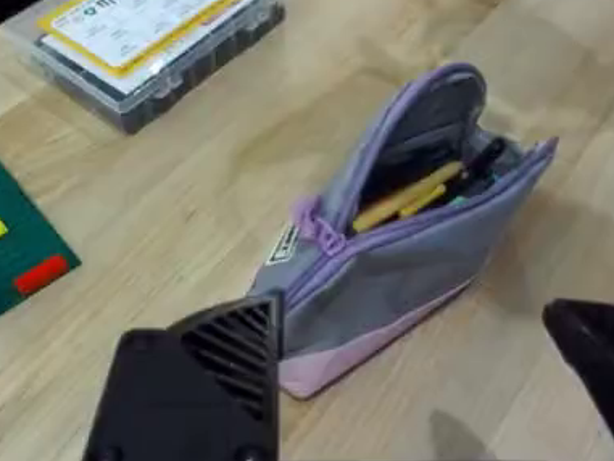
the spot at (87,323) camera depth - 0.35 m.
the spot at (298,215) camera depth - 0.31 m.
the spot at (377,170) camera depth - 0.39 m.
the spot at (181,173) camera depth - 0.43 m.
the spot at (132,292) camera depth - 0.37 m.
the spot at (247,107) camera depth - 0.47 m.
